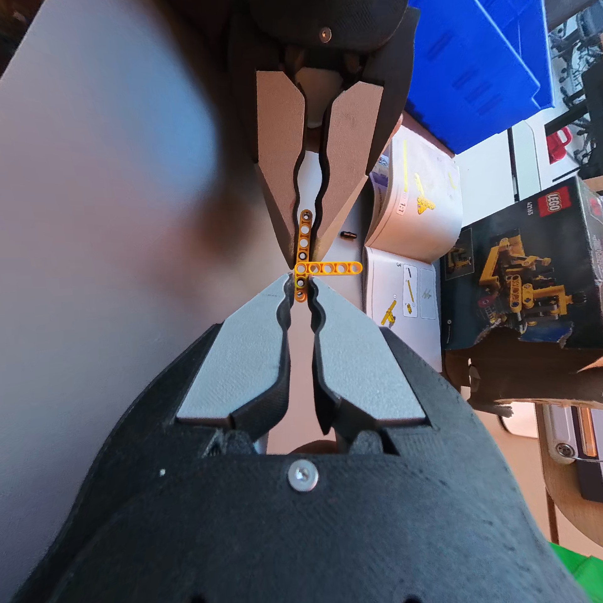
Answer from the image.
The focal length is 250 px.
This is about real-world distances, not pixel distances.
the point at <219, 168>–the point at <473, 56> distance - 28.0 cm
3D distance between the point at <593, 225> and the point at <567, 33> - 594.7 cm
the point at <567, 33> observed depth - 346.1 cm
